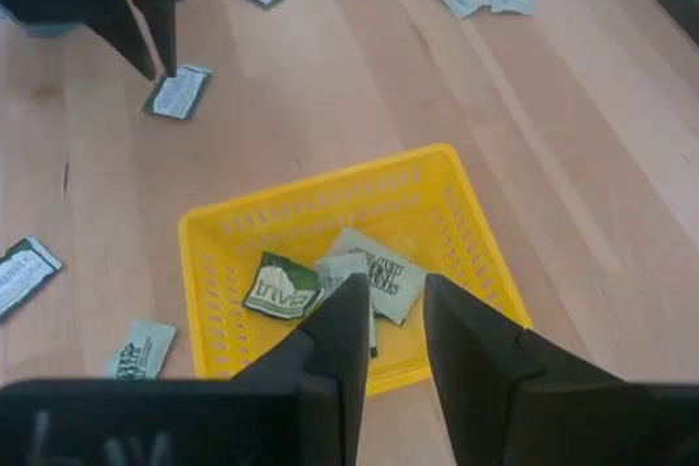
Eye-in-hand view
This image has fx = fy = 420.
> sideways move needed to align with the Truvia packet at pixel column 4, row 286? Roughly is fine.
left by 24 centimeters
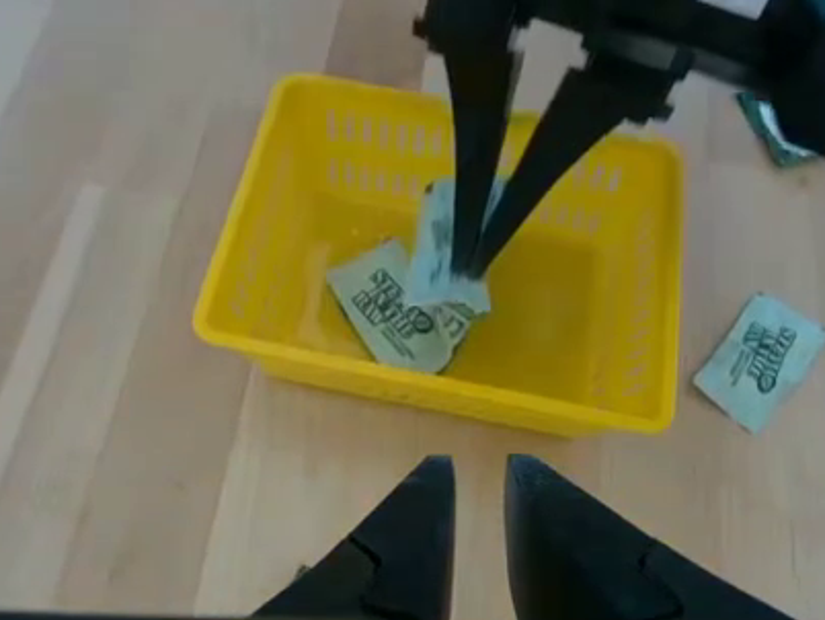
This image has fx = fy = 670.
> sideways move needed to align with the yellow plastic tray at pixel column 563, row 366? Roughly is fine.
right by 6 centimeters
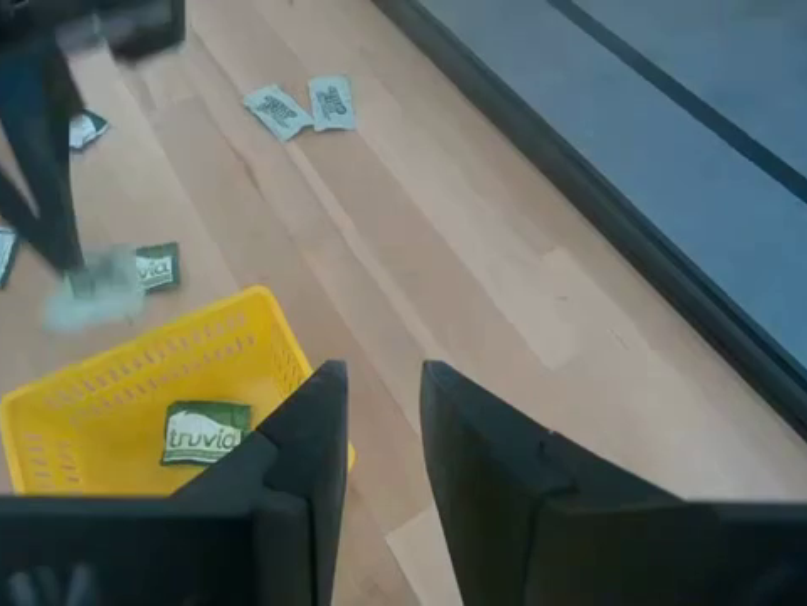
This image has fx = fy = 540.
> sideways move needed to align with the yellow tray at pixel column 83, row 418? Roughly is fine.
left by 15 centimeters
